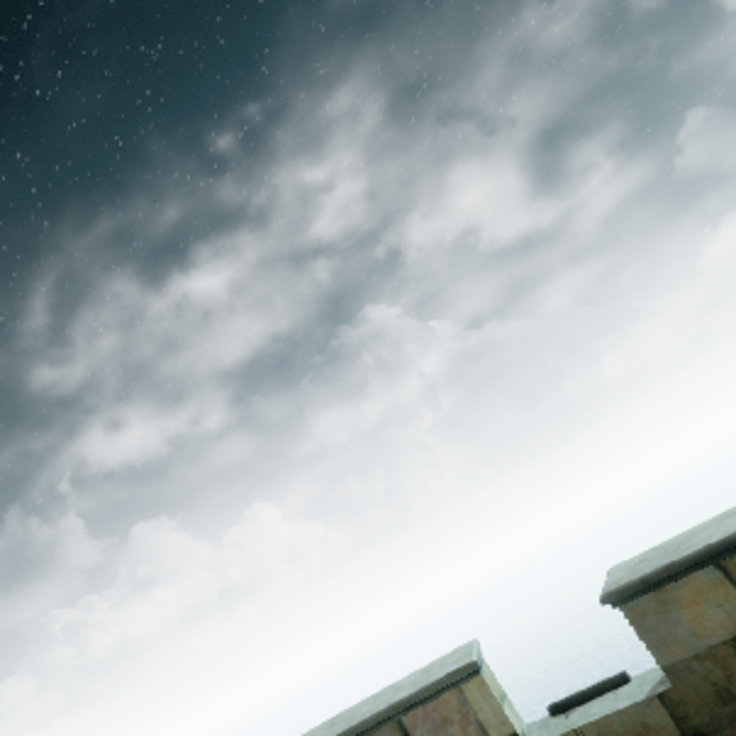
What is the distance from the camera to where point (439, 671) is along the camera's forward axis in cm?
719

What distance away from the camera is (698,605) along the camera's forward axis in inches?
252

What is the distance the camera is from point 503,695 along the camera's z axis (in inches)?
287

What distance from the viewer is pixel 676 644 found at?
21.4ft

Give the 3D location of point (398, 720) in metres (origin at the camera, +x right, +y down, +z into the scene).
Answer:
(0.29, 3.29, 6.97)

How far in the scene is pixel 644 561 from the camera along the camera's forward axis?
22.6 ft

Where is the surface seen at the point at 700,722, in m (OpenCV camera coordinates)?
(2.61, 2.88, 6.43)

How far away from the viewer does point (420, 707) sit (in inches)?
275

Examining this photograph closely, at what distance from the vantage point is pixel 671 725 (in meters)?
6.51

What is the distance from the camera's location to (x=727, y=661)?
632 cm

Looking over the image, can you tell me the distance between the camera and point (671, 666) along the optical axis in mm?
6533
